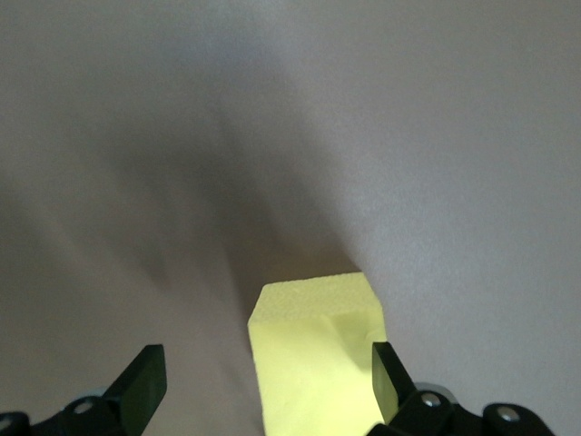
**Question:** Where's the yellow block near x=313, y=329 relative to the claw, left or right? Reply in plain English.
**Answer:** To reach the yellow block near x=313, y=329, the hand has to go right.

